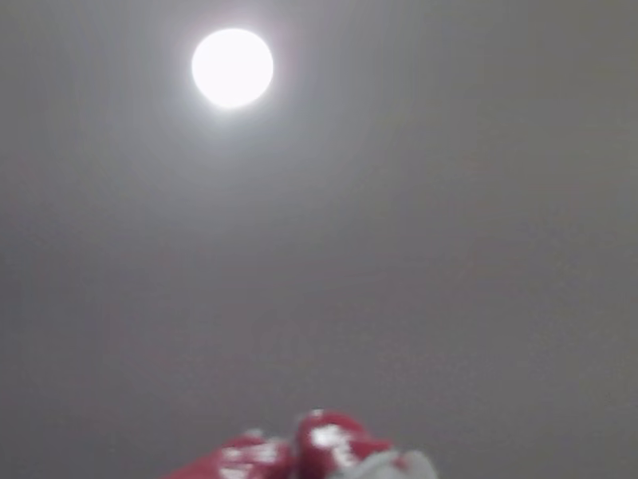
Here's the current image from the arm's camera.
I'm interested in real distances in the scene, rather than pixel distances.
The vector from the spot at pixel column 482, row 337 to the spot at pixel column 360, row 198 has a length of 0.20 m.
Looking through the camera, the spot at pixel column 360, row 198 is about 1.08 m away.
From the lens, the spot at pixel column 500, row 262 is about 1.08 m away.
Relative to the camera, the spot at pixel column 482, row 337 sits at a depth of 1.07 m.
